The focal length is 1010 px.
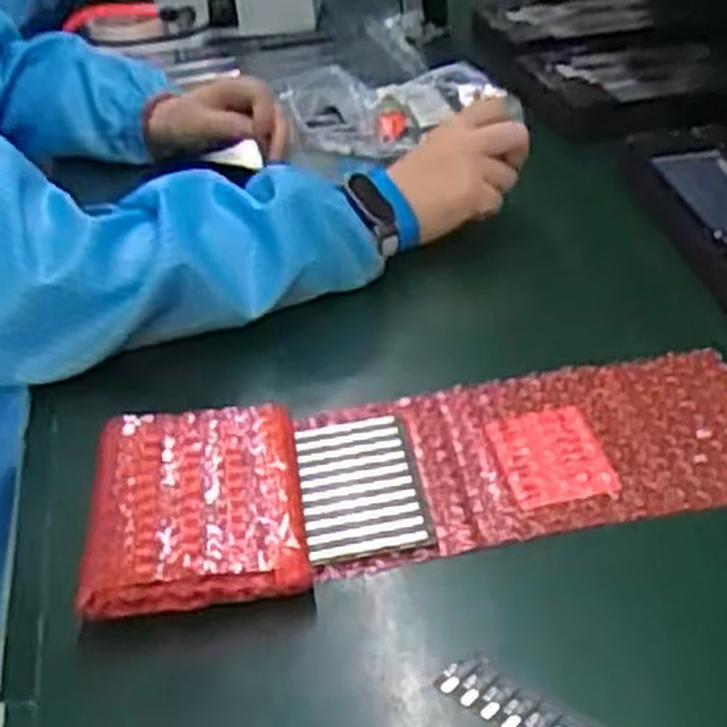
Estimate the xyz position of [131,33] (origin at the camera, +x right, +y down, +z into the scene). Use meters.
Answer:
(-0.246, -0.349, 1.148)

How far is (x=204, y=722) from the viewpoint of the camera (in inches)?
15.49

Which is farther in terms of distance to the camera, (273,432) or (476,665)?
(273,432)

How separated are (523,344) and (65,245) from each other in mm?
292

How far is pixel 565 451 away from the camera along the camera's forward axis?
19.58 inches

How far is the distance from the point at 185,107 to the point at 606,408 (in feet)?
1.49

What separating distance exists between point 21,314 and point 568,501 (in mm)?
325

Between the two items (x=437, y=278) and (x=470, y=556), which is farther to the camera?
(x=437, y=278)

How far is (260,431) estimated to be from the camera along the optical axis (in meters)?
0.51

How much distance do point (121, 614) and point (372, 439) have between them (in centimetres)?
15.9

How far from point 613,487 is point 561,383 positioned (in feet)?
0.30

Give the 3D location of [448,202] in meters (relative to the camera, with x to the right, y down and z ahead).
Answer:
(0.059, -0.110, 0.709)

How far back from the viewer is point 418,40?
115.8cm

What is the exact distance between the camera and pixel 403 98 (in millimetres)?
949

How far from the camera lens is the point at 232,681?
41.3cm

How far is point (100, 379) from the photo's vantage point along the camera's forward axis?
612 millimetres

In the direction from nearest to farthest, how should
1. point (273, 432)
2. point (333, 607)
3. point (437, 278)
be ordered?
point (333, 607), point (273, 432), point (437, 278)

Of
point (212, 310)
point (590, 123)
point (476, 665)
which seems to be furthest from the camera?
point (590, 123)

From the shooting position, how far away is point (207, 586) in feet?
1.40

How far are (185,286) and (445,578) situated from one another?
256 millimetres

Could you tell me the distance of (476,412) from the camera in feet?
1.75

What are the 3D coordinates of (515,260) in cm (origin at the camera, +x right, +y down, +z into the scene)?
(10.4, -6.9, 69.4)

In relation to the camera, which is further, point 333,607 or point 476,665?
point 333,607
